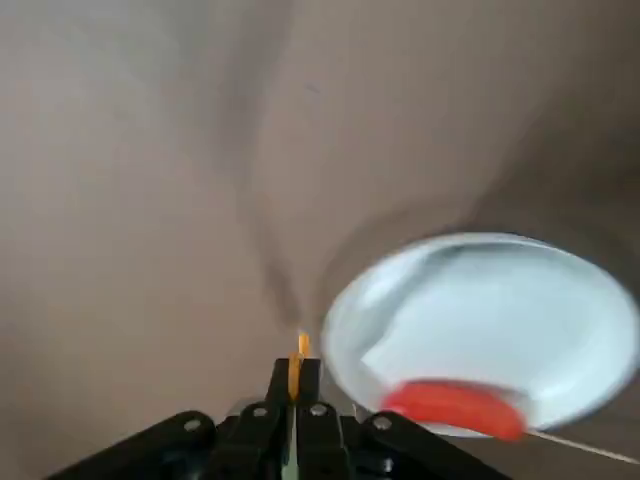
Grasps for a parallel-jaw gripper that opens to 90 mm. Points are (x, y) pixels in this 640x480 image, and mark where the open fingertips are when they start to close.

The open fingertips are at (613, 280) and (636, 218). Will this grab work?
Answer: No

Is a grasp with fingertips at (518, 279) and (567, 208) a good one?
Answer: Yes

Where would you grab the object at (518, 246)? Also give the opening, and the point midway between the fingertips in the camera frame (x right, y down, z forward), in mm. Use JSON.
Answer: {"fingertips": [[517, 269], [538, 214]], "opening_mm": 36, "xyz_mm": [112, 1, 208]}

